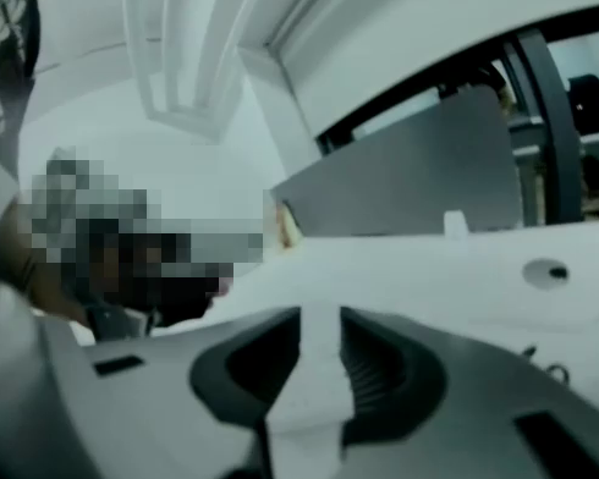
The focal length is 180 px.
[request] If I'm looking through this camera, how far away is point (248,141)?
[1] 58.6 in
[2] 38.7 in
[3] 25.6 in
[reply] [2]
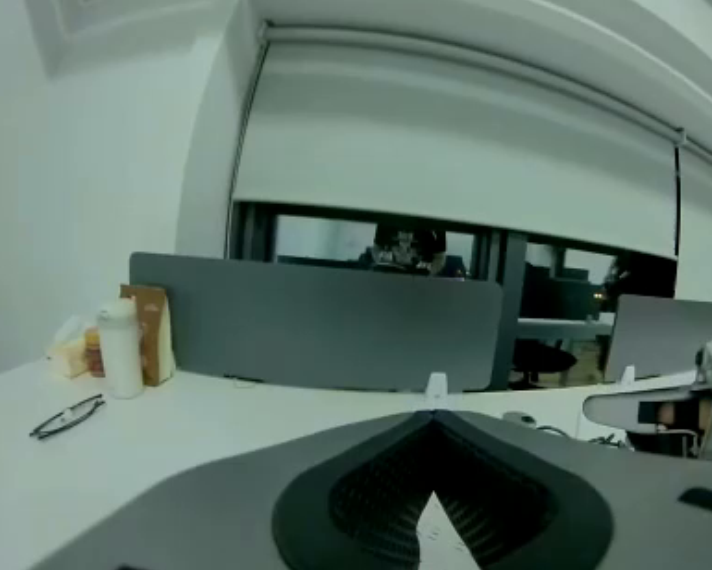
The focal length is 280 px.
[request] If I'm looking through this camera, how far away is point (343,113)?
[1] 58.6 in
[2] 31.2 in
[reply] [2]
